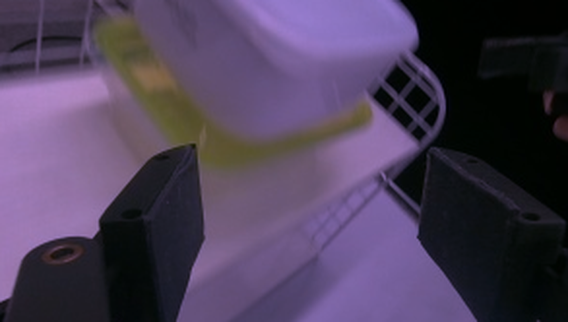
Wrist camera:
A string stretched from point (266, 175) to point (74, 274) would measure 20.8 cm.
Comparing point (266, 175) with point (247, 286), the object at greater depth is point (247, 286).
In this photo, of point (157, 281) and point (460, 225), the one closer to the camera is point (157, 281).
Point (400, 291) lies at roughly 53.5 cm from the camera.
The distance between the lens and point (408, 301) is 53.0 cm.
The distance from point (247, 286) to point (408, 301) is 23.0 cm.
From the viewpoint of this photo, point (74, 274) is 6.1 cm away.
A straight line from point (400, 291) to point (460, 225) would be 48.2 cm long.
